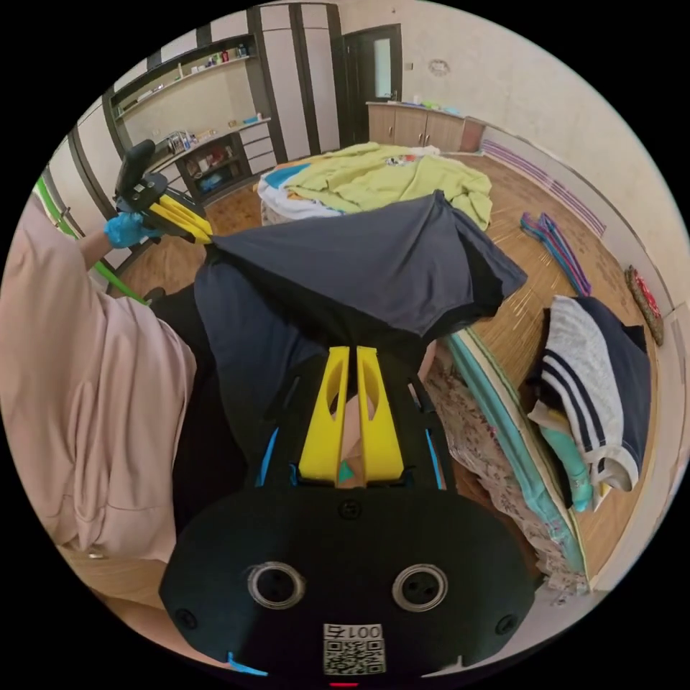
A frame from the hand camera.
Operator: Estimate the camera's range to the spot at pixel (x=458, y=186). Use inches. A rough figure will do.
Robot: 18 in, roughly.
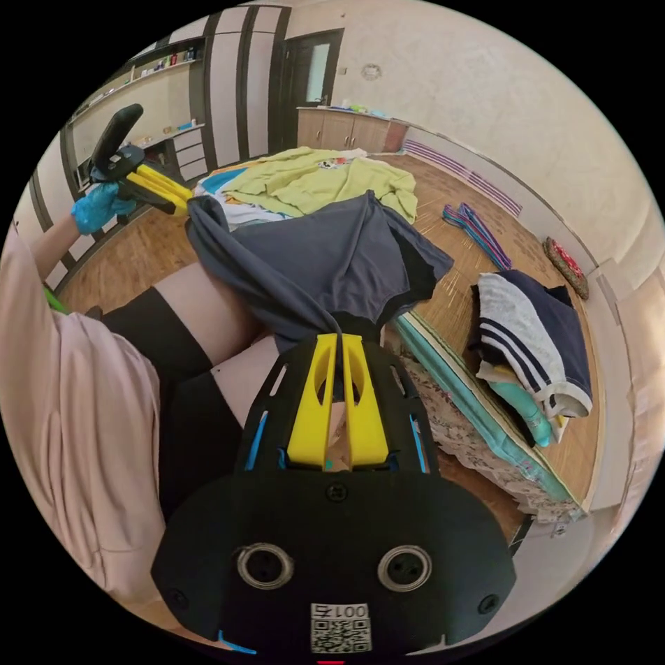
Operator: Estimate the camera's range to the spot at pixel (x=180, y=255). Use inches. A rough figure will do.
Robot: 46 in, roughly.
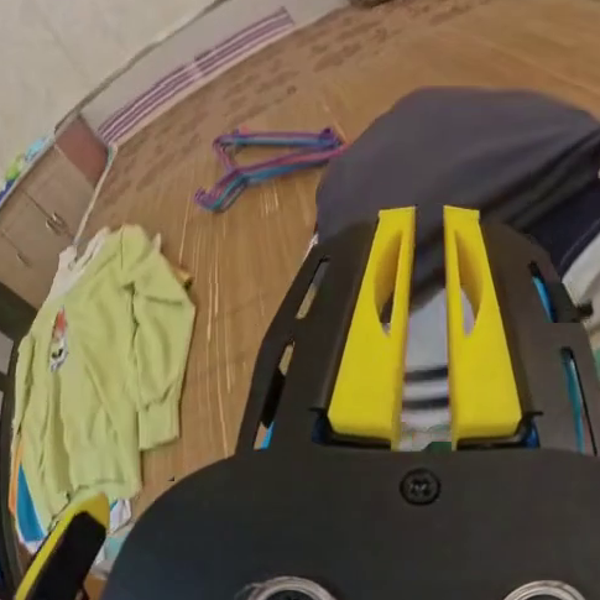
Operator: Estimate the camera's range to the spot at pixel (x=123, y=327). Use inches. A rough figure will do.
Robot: 27 in, roughly.
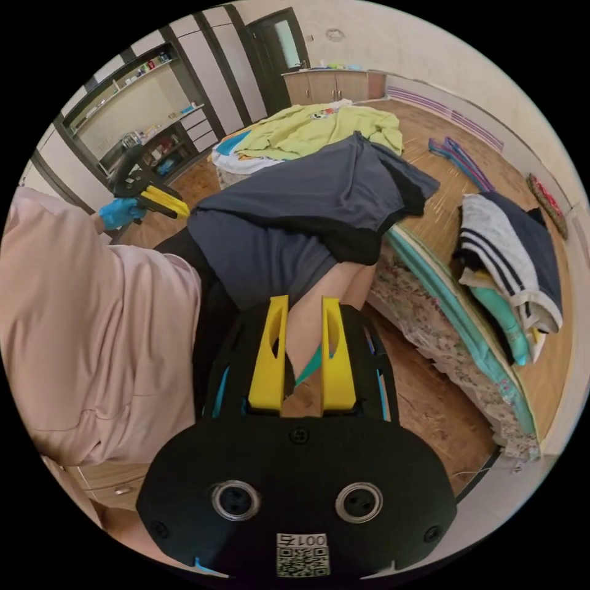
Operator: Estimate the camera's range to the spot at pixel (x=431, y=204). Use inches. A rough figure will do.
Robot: 13 in, roughly.
